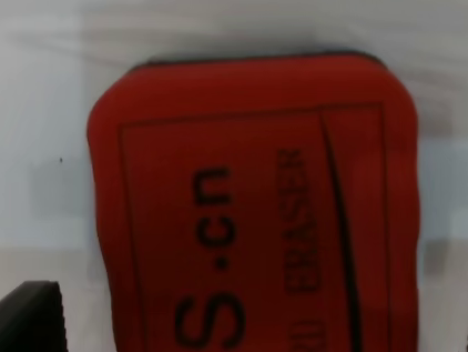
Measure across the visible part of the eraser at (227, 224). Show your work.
Real span ≈ 5.7 cm
Edges: (97, 224), (418, 224)
Span in pixels = 418 - 97 = 321 px
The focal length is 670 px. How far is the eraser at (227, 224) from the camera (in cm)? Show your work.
Distance from the camera = focal length × real span / span in pixels = 670 × 5.7 / 321 = 11.9 cm
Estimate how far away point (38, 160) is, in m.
0.140
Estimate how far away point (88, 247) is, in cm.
14.6
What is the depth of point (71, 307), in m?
0.150
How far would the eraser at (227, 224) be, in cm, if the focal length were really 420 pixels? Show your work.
Distance from the camera = focal length × real span / span in pixels = 420 × 5.7 / 321 = 7.5 cm
